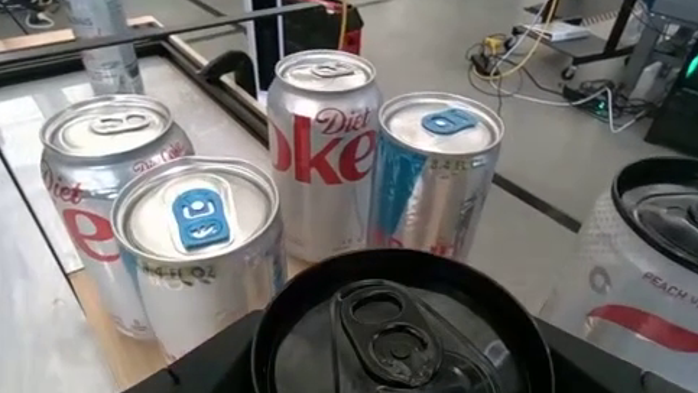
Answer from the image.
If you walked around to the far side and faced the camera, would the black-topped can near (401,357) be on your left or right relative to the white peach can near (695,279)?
right

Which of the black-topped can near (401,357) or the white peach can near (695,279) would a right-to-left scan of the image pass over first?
the white peach can

